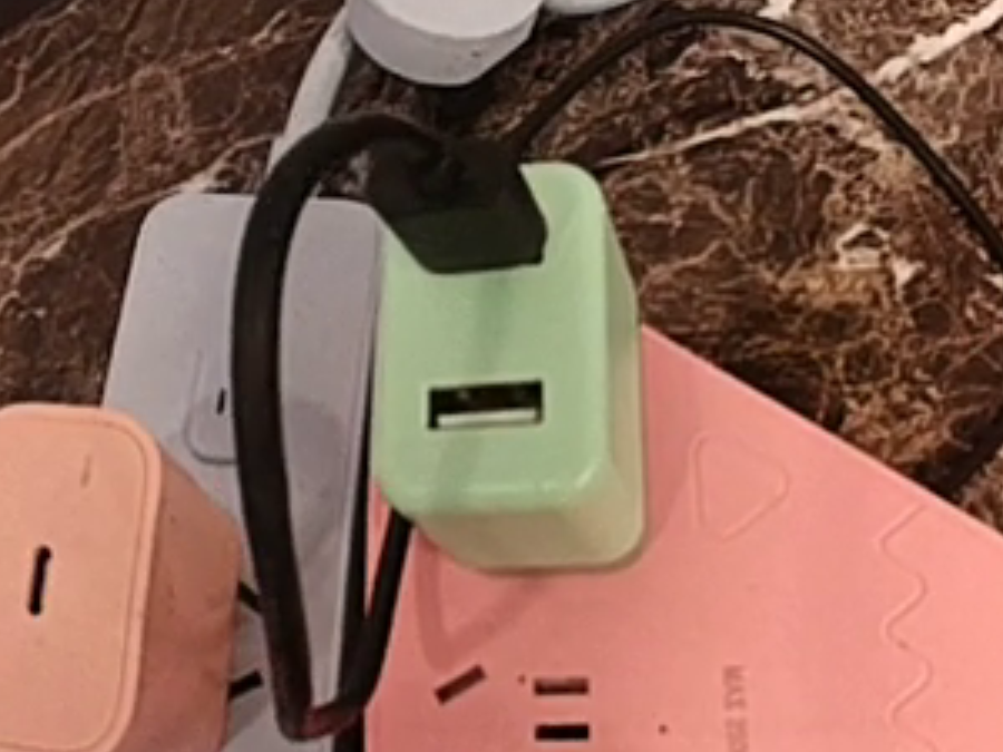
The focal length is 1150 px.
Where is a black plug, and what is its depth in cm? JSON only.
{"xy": [456, 205], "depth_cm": 11.2}
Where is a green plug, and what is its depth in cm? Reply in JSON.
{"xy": [509, 449], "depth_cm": 11.8}
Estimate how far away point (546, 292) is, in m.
0.122
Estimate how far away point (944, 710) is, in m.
0.149
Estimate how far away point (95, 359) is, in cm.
20.0
